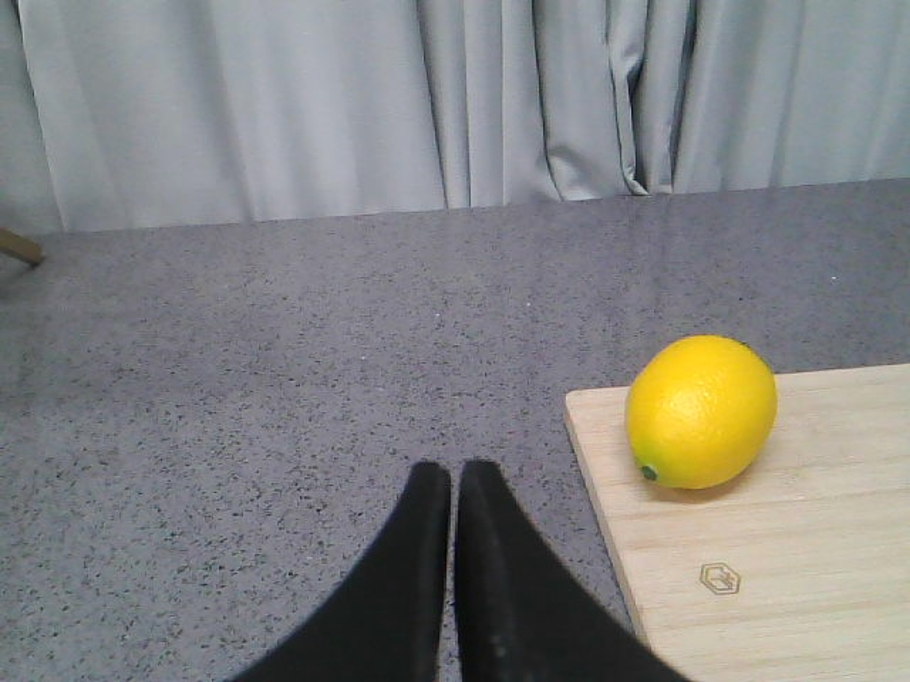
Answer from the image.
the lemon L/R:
Right
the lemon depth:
32.9 cm
